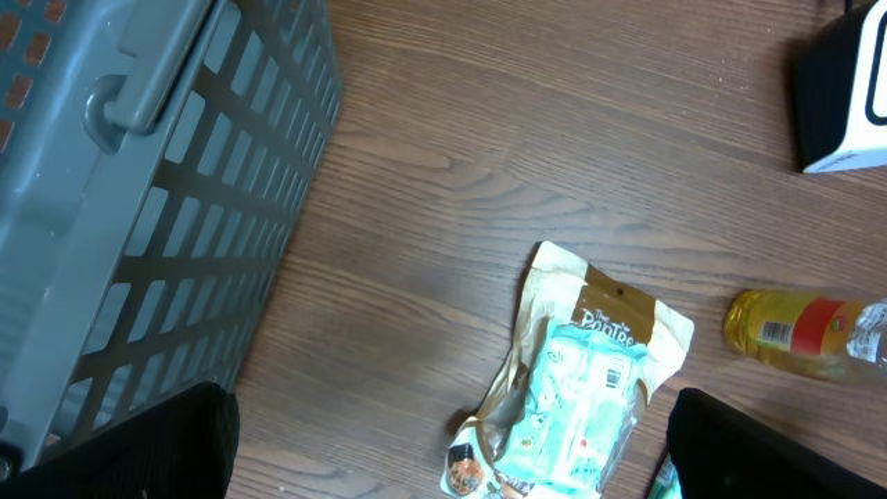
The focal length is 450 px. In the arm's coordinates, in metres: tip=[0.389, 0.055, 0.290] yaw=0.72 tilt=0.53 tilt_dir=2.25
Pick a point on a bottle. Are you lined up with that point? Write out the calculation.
Bottle: pixel (811, 333)
Going straight down, the gripper lands at: (433, 314)
Error right in the picture ≈ 0.264 m
Error up in the picture ≈ -0.004 m
Picture right, in the arm's axes = (cos(yaw), sin(yaw)) = (cos(0.72), sin(0.72)) = (0.752, 0.659)
Picture up, in the arm's axes = (-sin(yaw), cos(yaw)) = (-0.659, 0.752)
Move = error right × picture right + error up × picture up = 0.264 × (0.752, 0.659) + (-0.004) × (-0.659, 0.752) = (0.201, 0.171) m
Goal = tip + move = (0.389, 0.055) + (0.201, 0.171) = (0.590, 0.226) m
Length of the move = √(0.201² + 0.171²) = 0.264 m
Lined up (within 0.02 m)? 0.264 ≥ 0.02, so no
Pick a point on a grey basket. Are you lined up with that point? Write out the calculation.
Grey basket: pixel (158, 160)
Going straight down, the gripper lands at: (433, 314)
Error right in the picture ≈ -0.090 m
Error up in the picture ≈ 0.064 m
Picture right, in the arm's axes = (cos(yaw), sin(yaw)) = (cos(0.72), sin(0.72)) = (0.752, 0.659)
Picture up, in the arm's axes = (-sin(yaw), cos(yaw)) = (-0.659, 0.752)
Move = error right × picture right + error up × picture up = -0.090 × (0.752, 0.659) + 0.064 × (-0.659, 0.752) = (-0.110, -0.011) m
Goal = tip + move = (0.389, 0.055) + (-0.110, -0.011) = (0.279, 0.044) m
Length of the move = √((-0.110)² + (-0.011)²) = 0.111 m
Lined up (within 0.02 m)? 0.111 ≥ 0.02, so no
